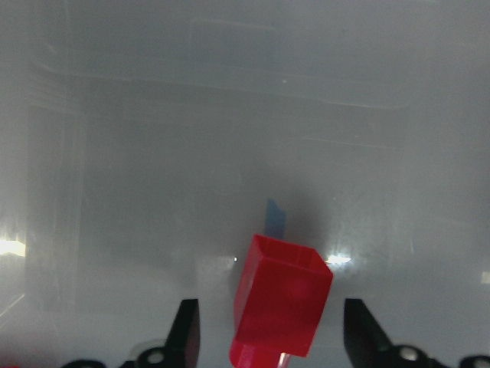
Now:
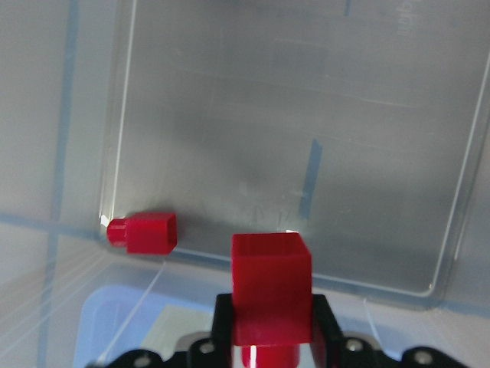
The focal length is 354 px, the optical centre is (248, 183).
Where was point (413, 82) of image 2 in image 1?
[435, 87]
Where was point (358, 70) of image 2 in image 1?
[340, 71]
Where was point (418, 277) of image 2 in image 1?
out of view
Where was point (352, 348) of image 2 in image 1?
on the gripper
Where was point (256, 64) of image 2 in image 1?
[147, 67]
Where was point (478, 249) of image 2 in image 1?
out of view
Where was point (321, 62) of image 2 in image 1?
[271, 58]
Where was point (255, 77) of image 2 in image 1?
[147, 93]
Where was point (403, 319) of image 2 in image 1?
out of view
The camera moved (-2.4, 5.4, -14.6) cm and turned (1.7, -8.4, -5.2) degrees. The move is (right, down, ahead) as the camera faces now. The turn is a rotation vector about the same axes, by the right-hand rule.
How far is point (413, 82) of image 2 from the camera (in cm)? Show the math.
Same point in image 1: (435, 87)
Lens distortion: small
Corrected for the turn = (435, 87) rotated by (-1.7, 8.4, 5.2) degrees = (514, 111)
Disparity in x = 514 - 413 = 101 px
Pixels from centre = 514 - 248 = 266 px
Depth = (focal length * move right - pixels from centre * move ahead) / disparity = (354 * (-2.4) - 266 * (-14.6)) / 101 = (-849.6 - (-3883.6)) / 101 = 3034 / 101 = 30.0 cm
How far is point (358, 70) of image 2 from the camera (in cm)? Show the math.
Same point in image 1: (340, 71)
Lens distortion: small
Corrected for the turn = (340, 71) rotated by (-1.7, 8.4, 5.2) degrees = (407, 88)
Disparity in x = 407 - 358 = 49 px
Pixels from centre = 407 - 248 = 159 px
Depth = (focal length * move right - pixels from centre * move ahead) / disparity = (354 * (-2.4) - 159 * (-14.6)) / 49 = (-849.6 - (-2321.4)) / 49 = 1471.8 / 49 = 30.0 cm
